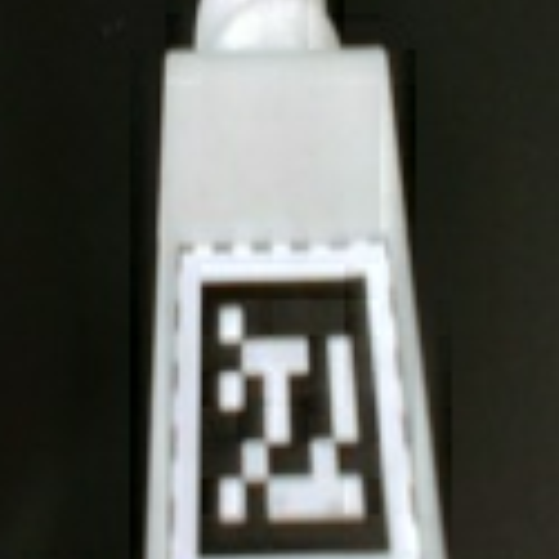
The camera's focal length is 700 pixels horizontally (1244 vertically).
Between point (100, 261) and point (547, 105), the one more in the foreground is point (100, 261).
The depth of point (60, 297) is 11 cm.
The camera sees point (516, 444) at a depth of 11 cm.
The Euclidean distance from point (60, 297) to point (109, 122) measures 2 cm.
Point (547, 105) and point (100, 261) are 9 cm apart.
